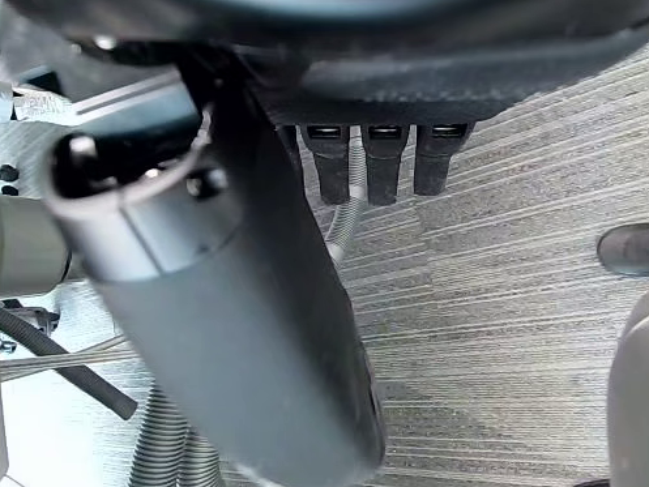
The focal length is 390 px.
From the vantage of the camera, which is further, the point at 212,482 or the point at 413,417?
the point at 413,417

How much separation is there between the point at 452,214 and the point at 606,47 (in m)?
0.618

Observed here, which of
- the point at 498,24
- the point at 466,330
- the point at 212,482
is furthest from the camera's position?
the point at 466,330

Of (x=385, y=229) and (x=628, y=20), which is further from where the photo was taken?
(x=385, y=229)

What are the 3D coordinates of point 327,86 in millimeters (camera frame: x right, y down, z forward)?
(0, -25, 62)

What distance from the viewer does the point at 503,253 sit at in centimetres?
59.6

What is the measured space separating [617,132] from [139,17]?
0.638m

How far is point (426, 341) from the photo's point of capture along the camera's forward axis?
2.202 feet

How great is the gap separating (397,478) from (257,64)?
2.618 feet

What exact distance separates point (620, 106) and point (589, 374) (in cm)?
37.7

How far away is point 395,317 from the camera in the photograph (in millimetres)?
705

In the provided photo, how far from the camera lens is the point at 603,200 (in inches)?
20.31

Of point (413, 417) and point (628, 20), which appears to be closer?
point (628, 20)

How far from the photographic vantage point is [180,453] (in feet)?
1.438

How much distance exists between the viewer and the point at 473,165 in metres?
0.620

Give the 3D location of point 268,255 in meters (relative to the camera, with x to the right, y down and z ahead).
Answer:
(-0.008, 0.002, 0.056)

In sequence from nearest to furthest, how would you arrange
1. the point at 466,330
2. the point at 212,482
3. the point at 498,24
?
the point at 498,24, the point at 212,482, the point at 466,330

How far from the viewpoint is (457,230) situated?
0.636m

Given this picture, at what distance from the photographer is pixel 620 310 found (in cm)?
50.8

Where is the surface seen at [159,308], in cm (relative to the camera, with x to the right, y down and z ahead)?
(-2.1, 0.8, 5.2)

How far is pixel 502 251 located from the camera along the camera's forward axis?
59.7 centimetres

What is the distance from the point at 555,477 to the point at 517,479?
0.184ft
